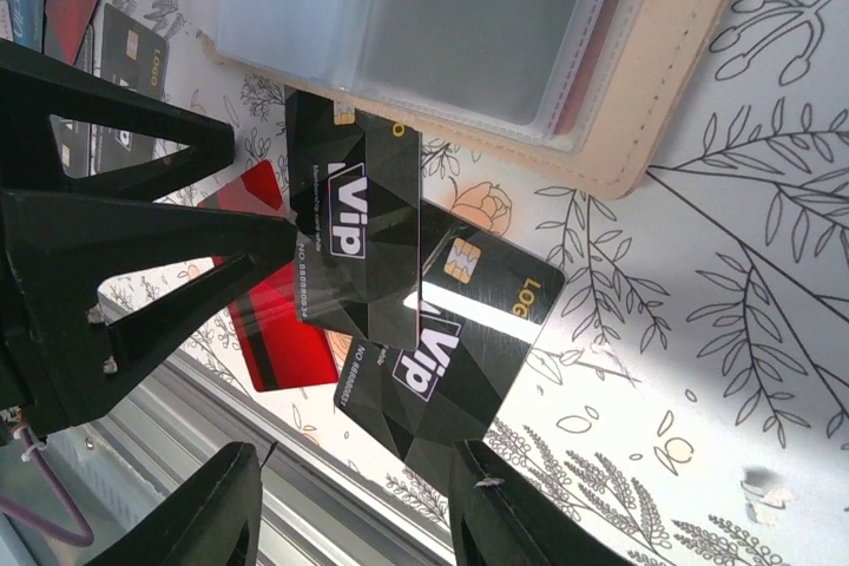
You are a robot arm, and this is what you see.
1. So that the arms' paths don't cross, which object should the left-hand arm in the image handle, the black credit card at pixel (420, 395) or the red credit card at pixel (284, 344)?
the red credit card
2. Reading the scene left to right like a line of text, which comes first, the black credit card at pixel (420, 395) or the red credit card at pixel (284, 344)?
the red credit card
